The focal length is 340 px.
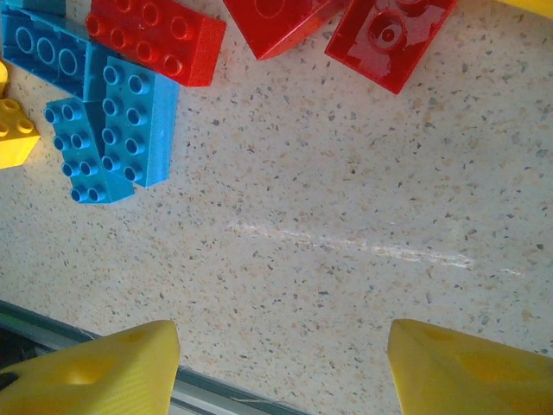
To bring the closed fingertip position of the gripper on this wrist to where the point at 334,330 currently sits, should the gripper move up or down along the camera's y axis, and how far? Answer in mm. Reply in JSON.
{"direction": "down", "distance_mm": 35}

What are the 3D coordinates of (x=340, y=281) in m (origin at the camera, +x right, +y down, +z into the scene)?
(0.034, 0.038, 0.184)

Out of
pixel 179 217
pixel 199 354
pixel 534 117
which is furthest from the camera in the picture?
pixel 199 354

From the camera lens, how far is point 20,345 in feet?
1.188

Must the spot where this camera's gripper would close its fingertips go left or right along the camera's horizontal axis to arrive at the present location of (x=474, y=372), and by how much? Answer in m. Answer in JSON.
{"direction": "right", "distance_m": 0.039}

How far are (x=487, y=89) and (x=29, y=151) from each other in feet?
0.948

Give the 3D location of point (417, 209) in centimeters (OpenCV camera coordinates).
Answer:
(6.4, -0.1, 15.5)

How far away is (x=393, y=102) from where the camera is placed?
0.144m

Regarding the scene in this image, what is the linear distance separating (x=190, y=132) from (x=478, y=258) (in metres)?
0.159

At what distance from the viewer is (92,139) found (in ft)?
0.630

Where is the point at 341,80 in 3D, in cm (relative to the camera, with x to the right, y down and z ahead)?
(2.8, -5.7, 14.9)

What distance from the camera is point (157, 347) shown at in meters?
0.079

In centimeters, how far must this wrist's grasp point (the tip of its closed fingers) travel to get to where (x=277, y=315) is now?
12.0

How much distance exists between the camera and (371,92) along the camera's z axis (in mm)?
146

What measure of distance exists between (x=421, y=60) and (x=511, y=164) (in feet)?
0.183

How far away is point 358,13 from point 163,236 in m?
0.172

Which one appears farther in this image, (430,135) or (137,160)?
(137,160)

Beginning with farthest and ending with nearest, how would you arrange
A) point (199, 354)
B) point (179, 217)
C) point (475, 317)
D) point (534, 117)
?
point (199, 354)
point (179, 217)
point (475, 317)
point (534, 117)

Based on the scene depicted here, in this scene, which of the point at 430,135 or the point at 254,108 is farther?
the point at 254,108

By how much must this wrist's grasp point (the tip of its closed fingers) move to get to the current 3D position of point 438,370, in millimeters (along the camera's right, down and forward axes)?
(30, -3, -27)

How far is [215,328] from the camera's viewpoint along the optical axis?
236 mm

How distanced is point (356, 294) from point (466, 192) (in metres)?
0.076

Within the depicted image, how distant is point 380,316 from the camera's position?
0.597ft

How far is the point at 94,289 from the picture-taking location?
27.6 centimetres

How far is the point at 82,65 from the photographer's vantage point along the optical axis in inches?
6.94

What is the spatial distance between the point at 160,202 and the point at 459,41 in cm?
17.9
